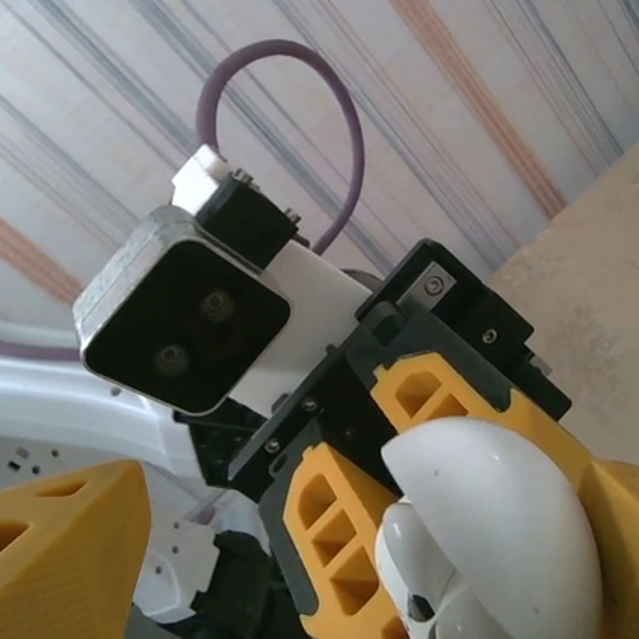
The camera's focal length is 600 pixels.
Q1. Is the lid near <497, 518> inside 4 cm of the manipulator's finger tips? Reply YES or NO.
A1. YES

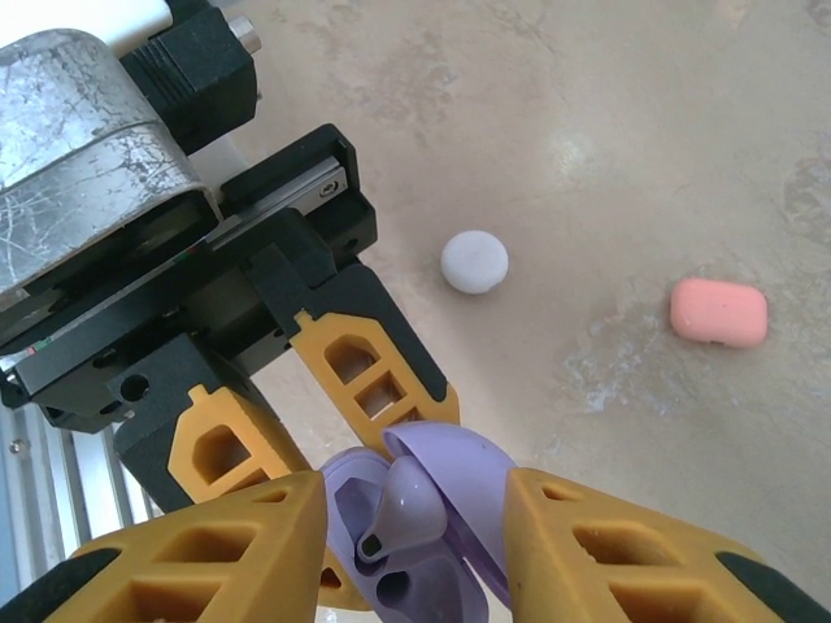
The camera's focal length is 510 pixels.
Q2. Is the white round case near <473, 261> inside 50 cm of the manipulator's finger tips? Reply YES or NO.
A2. YES

